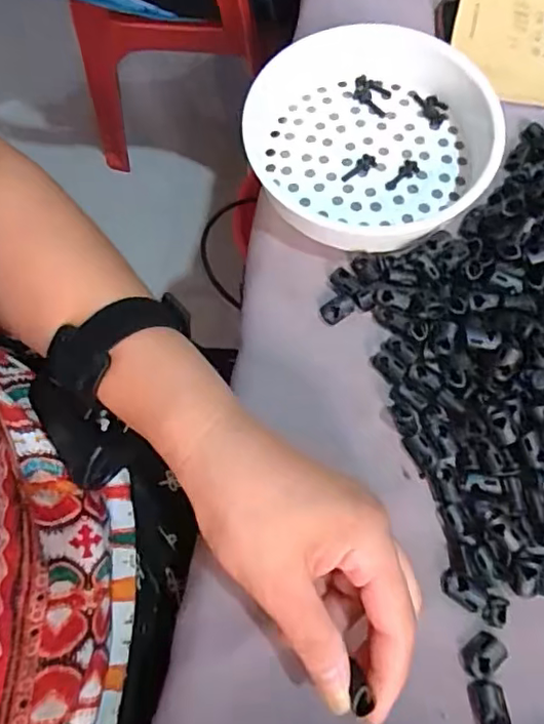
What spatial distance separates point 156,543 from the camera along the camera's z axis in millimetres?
440

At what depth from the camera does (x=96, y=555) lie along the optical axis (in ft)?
1.15

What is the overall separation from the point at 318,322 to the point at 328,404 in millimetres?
52

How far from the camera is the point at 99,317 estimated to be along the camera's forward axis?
299 mm

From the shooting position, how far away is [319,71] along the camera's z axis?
41.2cm

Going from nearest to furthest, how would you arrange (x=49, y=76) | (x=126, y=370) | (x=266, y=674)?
(x=126, y=370) → (x=266, y=674) → (x=49, y=76)

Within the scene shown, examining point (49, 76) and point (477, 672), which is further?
point (49, 76)

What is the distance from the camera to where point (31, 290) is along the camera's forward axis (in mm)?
307

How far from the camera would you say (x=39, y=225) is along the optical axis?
0.31 meters

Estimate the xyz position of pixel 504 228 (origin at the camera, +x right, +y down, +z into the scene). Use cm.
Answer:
(14.5, -8.4, 36.4)

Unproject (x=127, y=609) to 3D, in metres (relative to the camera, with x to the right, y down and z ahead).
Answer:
(-0.092, 0.153, 0.407)

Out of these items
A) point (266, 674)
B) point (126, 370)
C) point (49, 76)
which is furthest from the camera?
point (49, 76)

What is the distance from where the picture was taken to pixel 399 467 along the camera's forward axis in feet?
1.15

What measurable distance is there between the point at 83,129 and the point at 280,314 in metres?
1.05

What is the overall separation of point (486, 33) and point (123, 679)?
526mm

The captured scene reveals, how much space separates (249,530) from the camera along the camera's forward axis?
0.27m

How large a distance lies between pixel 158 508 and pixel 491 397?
0.24 m

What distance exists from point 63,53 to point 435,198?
40.00 inches

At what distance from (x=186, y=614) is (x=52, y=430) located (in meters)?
0.12

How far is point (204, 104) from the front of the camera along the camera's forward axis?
1128 mm

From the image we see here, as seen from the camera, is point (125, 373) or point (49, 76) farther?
point (49, 76)

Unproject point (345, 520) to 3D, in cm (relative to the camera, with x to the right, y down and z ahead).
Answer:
(3.1, 6.4, 26.4)

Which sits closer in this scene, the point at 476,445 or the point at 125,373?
the point at 125,373
